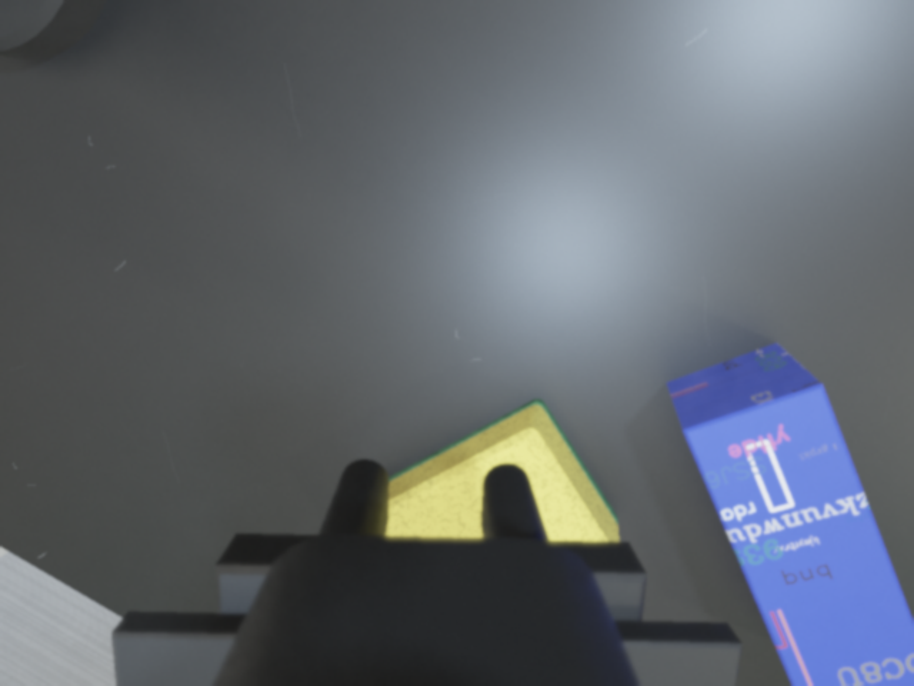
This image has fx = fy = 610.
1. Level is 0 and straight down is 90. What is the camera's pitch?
70 degrees
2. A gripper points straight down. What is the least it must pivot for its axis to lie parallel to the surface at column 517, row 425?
0 degrees
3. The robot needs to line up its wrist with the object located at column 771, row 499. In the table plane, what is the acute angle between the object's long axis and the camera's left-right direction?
64 degrees
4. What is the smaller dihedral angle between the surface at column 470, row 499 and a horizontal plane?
0 degrees
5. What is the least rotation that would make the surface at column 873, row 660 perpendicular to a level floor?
90 degrees
